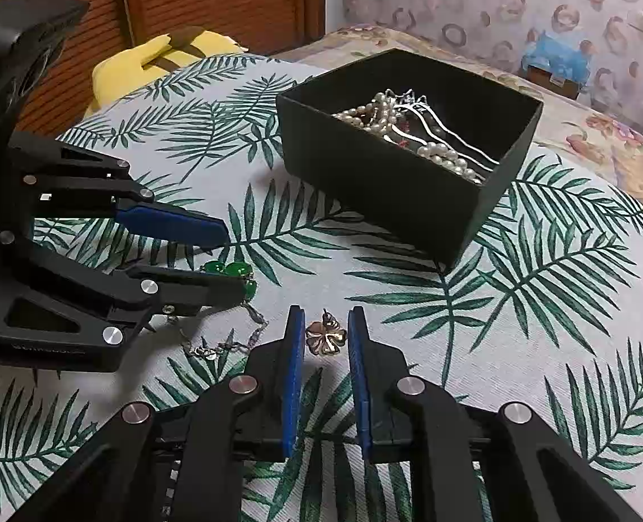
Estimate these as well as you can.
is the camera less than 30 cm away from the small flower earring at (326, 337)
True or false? true
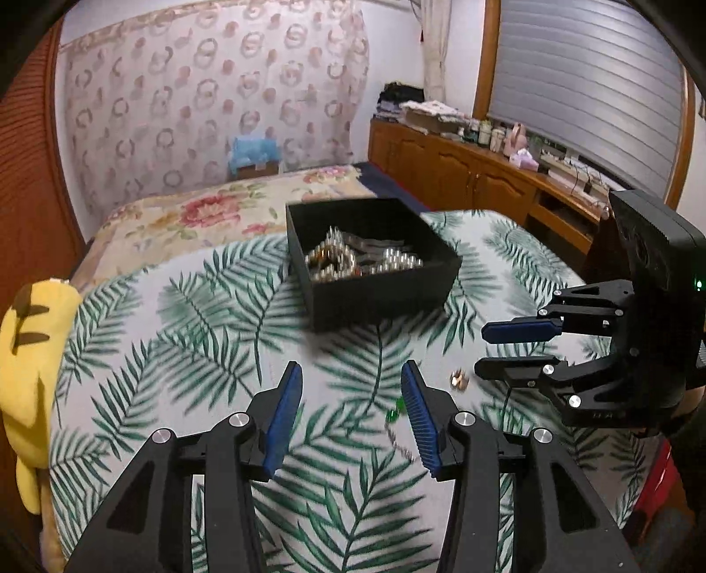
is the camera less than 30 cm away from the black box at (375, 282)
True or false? true
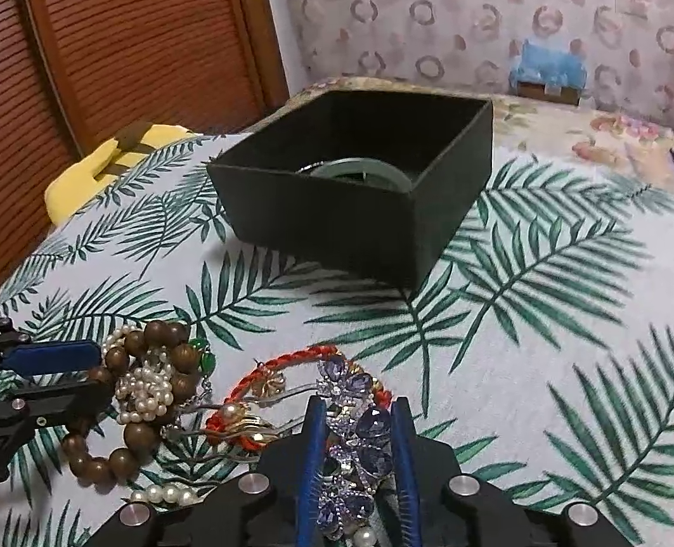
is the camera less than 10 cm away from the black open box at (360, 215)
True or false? false
